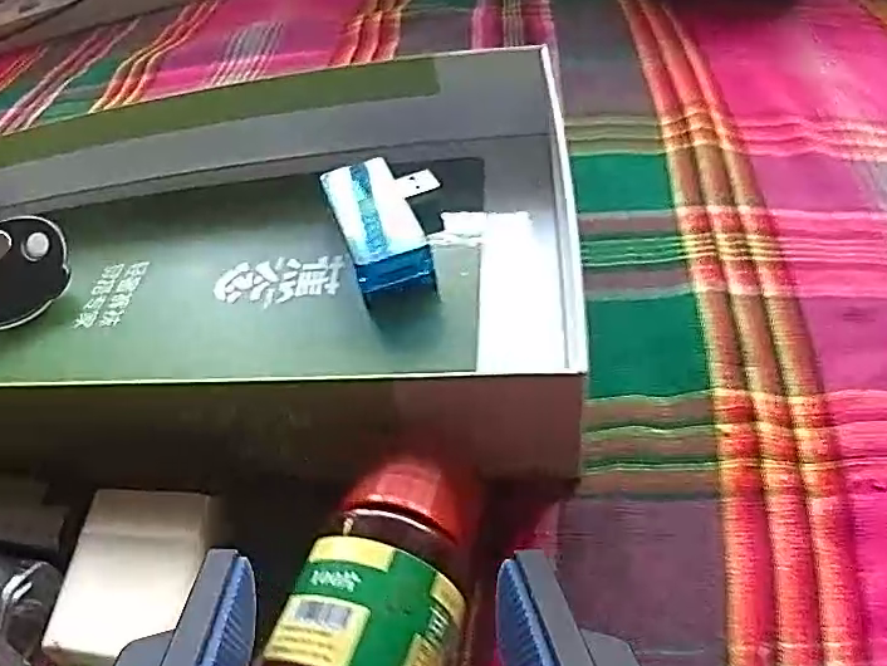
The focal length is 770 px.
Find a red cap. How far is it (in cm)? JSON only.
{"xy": [411, 485], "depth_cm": 14.3}
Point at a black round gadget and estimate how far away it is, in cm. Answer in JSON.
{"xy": [6, 269], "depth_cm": 24.0}
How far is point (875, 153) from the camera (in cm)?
22.8
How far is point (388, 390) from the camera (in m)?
0.151
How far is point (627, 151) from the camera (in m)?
0.251
